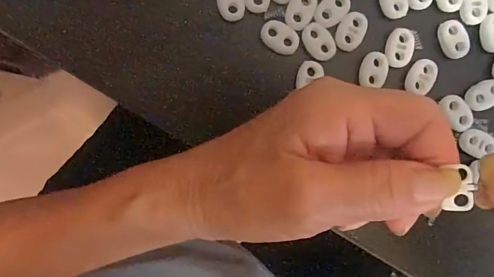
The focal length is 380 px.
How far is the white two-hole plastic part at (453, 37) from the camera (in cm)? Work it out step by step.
Opposite edges: (453, 19), (453, 59)
True size ≈ 2.3 cm
Size in the image = 59 − 19 = 40 px
Depth = focal length × true size ÷ size in the image = 380 × 2.3 ÷ 40 = 21.8 cm
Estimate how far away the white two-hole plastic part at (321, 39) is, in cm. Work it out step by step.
Opposite edges: (304, 27), (332, 57)
True size ≈ 2.3 cm
Size in the image = √((332 − 304)² + (57 − 27)²) = 41 px
Depth = focal length × true size ÷ size in the image = 380 × 2.3 ÷ 41 = 21.3 cm
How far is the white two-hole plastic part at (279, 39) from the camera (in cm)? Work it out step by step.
Opposite edges: (263, 25), (296, 50)
True size ≈ 2.3 cm
Size in the image = √((296 − 263)² + (50 − 25)²) = 41 px
Depth = focal length × true size ÷ size in the image = 380 × 2.3 ÷ 41 = 21.3 cm
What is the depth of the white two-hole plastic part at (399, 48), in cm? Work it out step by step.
Opposite edges: (399, 28), (399, 68)
True size ≈ 2.3 cm
Size in the image = 68 − 28 = 40 px
Depth = focal length × true size ÷ size in the image = 380 × 2.3 ÷ 40 = 21.8 cm
